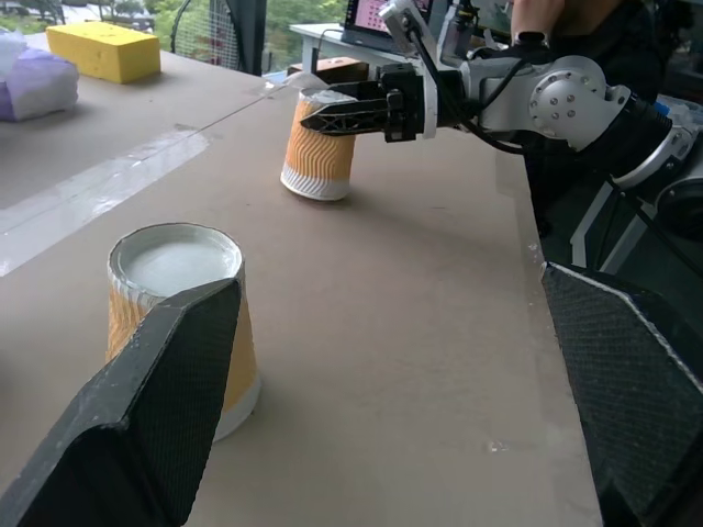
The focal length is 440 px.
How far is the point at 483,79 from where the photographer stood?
33.3cm

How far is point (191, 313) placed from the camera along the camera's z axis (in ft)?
0.251

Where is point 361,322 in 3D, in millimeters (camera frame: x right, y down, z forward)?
(5, 38, 283)

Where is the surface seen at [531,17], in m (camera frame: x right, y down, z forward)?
(0.316, -0.442, 0.768)

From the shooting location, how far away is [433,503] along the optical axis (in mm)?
193

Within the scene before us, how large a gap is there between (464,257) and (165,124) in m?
0.359

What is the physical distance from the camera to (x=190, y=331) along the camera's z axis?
0.075 m

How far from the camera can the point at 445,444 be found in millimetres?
219

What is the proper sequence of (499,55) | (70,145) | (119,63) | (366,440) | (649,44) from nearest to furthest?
(366,440), (499,55), (70,145), (119,63), (649,44)

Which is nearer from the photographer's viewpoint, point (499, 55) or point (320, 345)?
point (320, 345)

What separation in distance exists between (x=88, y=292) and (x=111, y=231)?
7.0cm

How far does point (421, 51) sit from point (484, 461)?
0.893 ft

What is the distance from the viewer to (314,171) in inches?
15.22

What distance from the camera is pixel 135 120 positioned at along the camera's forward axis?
47.9cm

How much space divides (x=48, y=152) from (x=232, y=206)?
0.598ft

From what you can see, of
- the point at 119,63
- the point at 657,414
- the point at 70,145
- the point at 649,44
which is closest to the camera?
the point at 657,414

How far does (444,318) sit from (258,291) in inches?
5.01

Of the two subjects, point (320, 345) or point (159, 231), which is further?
point (320, 345)

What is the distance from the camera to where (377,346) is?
10.53 inches

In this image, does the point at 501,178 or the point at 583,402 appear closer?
the point at 583,402

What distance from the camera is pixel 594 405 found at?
0.078 m

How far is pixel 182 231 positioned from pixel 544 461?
0.687 ft

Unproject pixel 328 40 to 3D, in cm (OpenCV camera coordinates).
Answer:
(-7.6, -67.8, 130.4)
